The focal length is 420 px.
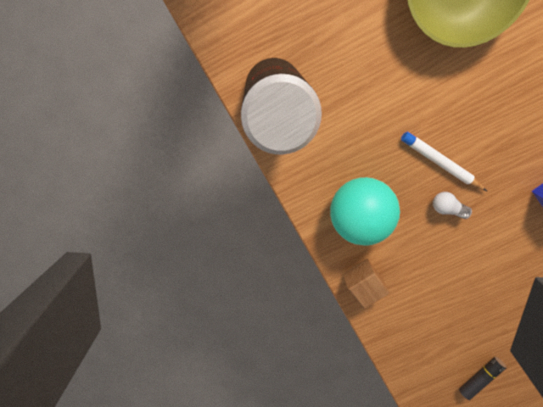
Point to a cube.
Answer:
(366, 283)

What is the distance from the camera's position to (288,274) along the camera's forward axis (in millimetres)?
1361

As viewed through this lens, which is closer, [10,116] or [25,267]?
[10,116]

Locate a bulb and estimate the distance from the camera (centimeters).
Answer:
(450,205), 42.9 centimeters

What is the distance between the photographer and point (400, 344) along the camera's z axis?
1.737 feet

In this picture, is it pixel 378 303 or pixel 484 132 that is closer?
pixel 484 132

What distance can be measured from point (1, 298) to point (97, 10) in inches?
37.27

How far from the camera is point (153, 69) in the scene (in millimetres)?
1096

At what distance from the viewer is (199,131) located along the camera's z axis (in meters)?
1.165

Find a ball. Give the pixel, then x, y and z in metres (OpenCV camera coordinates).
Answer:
(365, 211), at (0.085, 0.007, 0.384)

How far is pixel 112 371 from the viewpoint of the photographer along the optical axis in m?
1.497

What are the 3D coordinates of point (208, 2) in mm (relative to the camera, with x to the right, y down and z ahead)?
(-55, -174, 368)

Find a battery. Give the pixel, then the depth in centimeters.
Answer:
(482, 378), 53.7 centimeters

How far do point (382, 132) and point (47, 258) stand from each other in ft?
3.996

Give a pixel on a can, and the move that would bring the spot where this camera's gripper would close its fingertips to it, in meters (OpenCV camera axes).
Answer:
(279, 108), offset (-0.004, -0.086, 0.172)

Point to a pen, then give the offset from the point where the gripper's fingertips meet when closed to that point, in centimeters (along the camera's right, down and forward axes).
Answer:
(440, 159), offset (16.0, -6.8, 32.1)

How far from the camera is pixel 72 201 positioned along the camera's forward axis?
123.4 centimetres

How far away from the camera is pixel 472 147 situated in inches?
16.92

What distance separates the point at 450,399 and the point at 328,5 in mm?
518

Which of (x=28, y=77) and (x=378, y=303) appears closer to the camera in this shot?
(x=378, y=303)

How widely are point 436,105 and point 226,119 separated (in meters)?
0.808

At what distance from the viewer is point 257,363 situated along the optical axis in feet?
4.938

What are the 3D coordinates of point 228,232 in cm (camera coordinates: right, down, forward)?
(-13.1, 8.9, 129.3)
